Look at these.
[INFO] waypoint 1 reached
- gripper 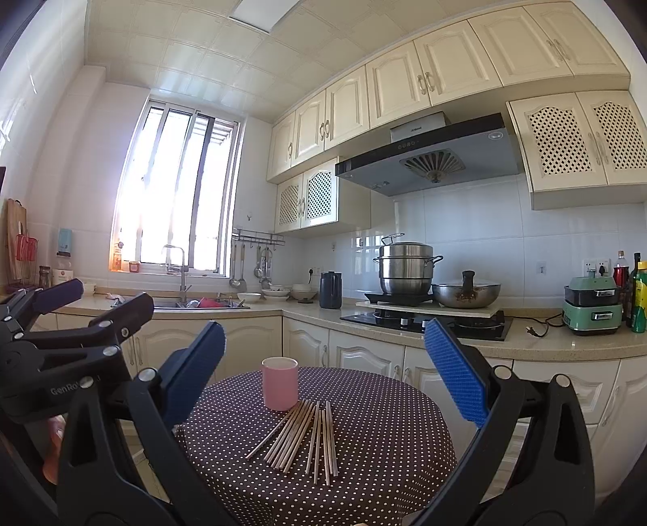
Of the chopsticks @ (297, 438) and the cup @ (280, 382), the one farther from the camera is the cup.
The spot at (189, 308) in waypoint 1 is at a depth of 109.6 centimeters.
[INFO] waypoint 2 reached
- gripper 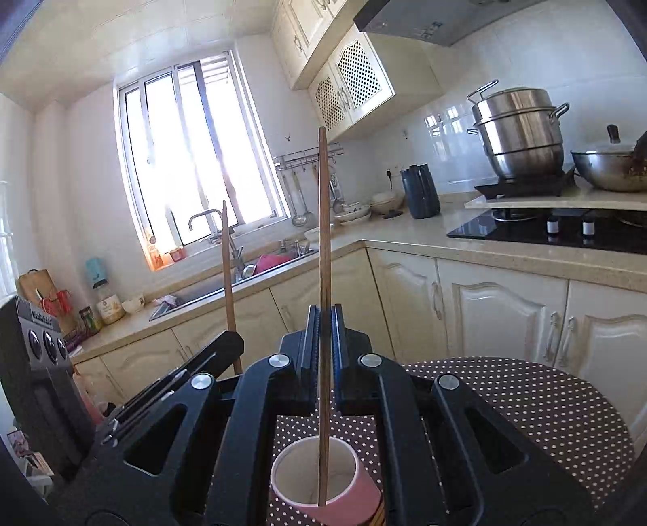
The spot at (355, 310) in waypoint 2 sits 101.0 centimeters from the camera.
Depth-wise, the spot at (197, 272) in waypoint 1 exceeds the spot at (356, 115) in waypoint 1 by 38.6 centimeters.
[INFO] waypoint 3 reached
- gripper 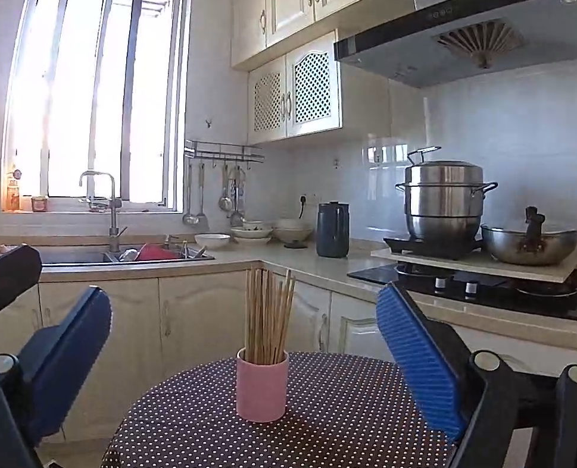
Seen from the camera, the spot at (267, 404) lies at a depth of 50.6 centimeters.
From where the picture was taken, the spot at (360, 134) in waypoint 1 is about 122.0 centimeters away.
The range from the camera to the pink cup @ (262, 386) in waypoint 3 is 50.1 centimeters.
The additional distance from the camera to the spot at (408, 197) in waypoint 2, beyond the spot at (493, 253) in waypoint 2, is 55.6 centimeters.
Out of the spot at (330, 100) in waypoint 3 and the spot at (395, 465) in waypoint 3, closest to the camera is the spot at (395, 465) in waypoint 3.
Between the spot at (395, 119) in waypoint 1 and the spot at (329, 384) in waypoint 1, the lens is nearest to the spot at (329, 384) in waypoint 1.
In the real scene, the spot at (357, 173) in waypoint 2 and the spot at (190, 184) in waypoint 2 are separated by 104.7 centimeters, point to point.
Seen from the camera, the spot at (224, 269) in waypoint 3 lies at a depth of 132.9 centimeters.
